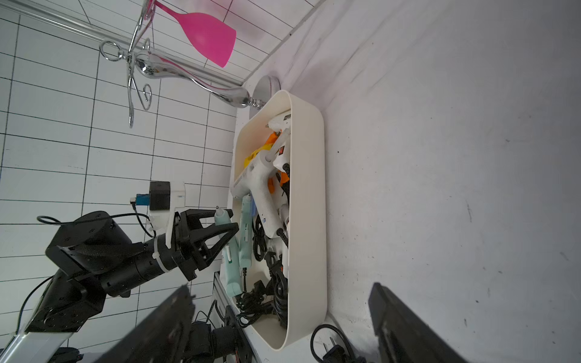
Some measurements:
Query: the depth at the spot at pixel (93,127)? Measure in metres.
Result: roughly 0.622m
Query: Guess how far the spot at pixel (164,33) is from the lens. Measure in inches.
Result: roughly 23.0in
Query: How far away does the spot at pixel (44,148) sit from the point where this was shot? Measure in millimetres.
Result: roughly 569mm
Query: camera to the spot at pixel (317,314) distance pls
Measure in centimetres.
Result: roughly 27.3cm
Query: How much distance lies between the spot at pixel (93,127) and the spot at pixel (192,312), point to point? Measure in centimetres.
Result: roughly 78.3cm
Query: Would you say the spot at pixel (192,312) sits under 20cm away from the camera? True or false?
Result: true
